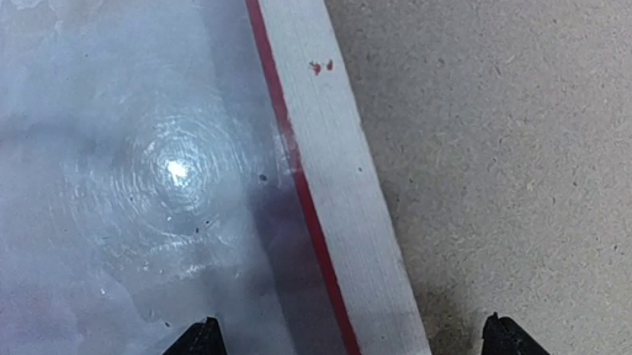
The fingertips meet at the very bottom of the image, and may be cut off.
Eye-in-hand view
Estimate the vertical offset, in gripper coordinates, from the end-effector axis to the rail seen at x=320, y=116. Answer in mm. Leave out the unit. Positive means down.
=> -49
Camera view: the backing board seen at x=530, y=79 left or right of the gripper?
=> right
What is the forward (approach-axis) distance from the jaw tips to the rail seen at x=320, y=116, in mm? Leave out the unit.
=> 22
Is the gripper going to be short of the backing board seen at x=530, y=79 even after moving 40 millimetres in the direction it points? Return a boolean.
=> true
